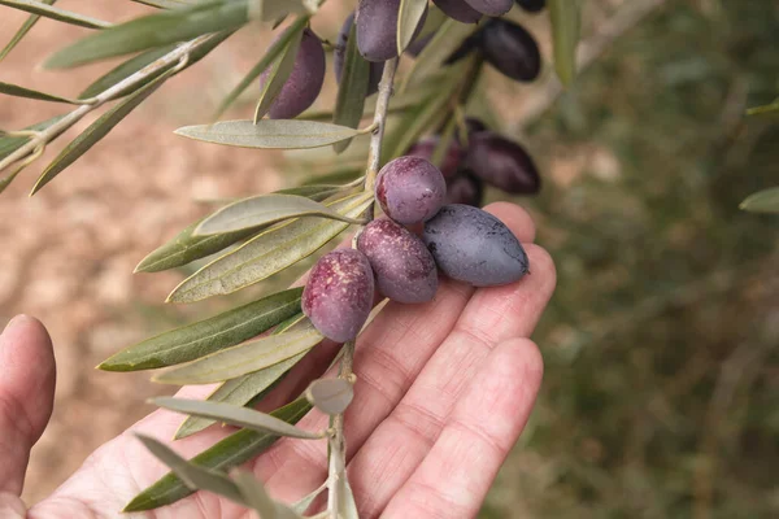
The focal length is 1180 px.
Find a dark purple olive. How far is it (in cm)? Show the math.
Position in the image: (474, 247)
Edges: (427, 222), (526, 273)
Apparent size = sqrt((526 - 427)**2 + (273 - 222)**2) = 111 px
Real size ~ 2.7 cm
Distance from the camera = focal length * real size / apparent size = 1180 * 2.7 / 111 = 28.7 cm
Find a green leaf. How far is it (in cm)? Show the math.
Position in the image: (207, 335)
Edges: (100, 369), (297, 301)
Apparent size = sqrt((297 - 100)**2 + (369 - 301)**2) = 208 px
Real size ~ 4.8 cm
Distance from the camera = focal length * real size / apparent size = 1180 * 4.8 / 208 = 27.2 cm
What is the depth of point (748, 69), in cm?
40.1
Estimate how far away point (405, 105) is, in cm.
33.3
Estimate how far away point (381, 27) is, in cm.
25.7
